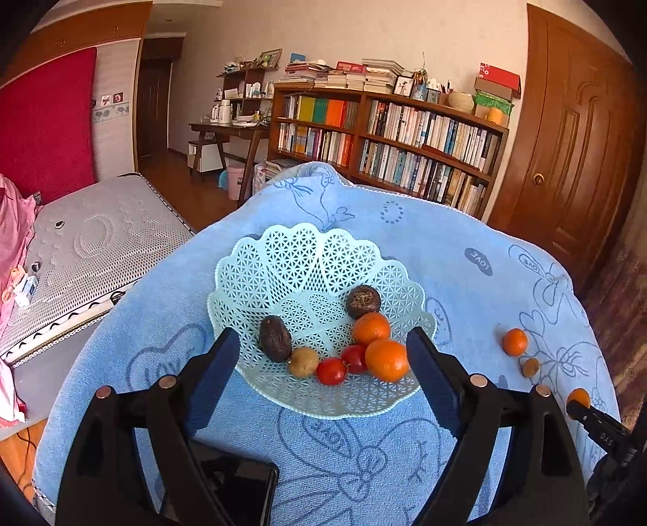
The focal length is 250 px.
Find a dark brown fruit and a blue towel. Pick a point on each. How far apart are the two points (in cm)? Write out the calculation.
Dark brown fruit: pixel (364, 300), depth: about 26.5 cm
Blue towel: pixel (374, 470), depth: about 14.5 cm
Difference in the image plane: about 12.5 cm
Depth difference = 26.5 - 14.5 = 12.0 cm
Distance = sqrt(difference in the image plane^2 + depth difference^2) = sqrt(12.5^2 + 12.0^2) = 17.3 cm
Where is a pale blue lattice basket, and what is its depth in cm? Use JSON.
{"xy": [299, 272], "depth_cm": 29.1}
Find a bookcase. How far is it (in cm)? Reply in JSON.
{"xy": [302, 134], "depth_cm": 166.4}
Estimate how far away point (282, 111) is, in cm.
169.8
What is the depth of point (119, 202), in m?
1.177
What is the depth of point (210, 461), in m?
0.124
